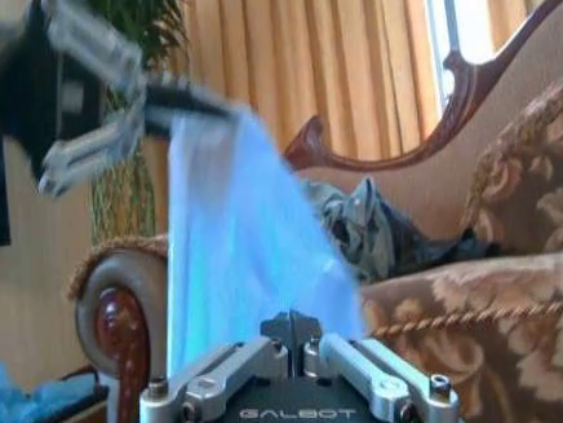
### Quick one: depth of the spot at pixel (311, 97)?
93.9 in.

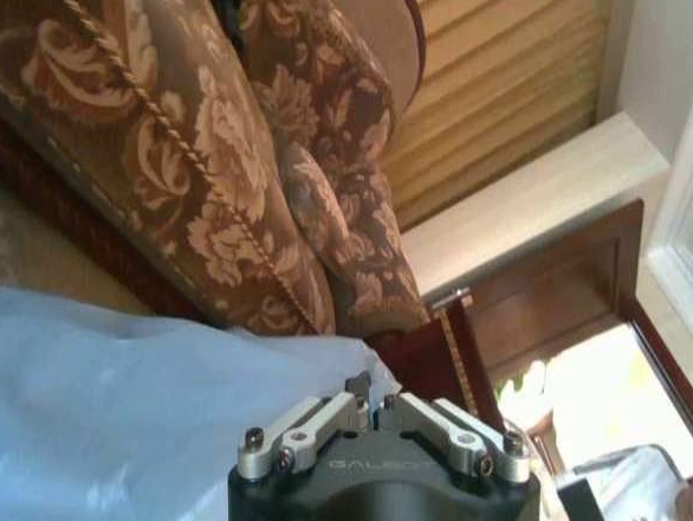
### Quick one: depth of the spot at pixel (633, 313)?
106.1 in.

